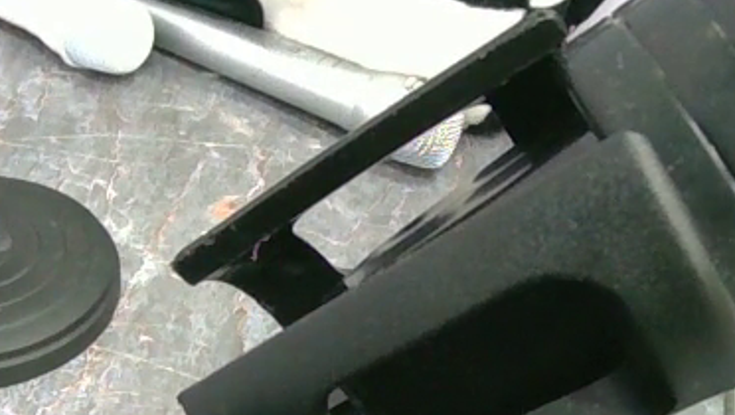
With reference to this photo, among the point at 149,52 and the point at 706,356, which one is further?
the point at 149,52

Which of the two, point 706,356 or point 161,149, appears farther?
point 161,149

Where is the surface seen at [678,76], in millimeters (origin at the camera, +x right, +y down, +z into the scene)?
(27, -11, 73)

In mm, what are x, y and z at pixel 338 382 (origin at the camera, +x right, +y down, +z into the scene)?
(-2, 15, 74)

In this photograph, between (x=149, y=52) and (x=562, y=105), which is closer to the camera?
(x=562, y=105)

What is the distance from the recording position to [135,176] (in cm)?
44.1

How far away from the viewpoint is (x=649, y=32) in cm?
7.5

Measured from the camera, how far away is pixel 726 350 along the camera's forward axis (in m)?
0.07

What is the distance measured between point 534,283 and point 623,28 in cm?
2.5

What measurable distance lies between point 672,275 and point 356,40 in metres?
0.43

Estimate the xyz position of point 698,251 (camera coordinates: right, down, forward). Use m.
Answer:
(0.027, 0.004, 0.067)

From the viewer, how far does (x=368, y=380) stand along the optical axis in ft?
0.25

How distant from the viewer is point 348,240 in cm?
43.7

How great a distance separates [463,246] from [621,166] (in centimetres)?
1.4

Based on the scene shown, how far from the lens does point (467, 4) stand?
0.46 meters

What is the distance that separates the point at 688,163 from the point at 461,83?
0.02 m

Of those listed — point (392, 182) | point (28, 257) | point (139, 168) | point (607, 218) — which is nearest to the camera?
point (607, 218)

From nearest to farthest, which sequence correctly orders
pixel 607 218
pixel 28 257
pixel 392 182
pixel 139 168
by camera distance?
pixel 607 218 < pixel 28 257 < pixel 139 168 < pixel 392 182

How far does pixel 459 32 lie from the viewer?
466mm

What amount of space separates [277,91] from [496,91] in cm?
43.5

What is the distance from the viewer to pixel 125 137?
0.46m

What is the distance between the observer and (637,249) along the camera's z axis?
0.220ft

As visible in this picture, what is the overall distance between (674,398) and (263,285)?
0.05 metres
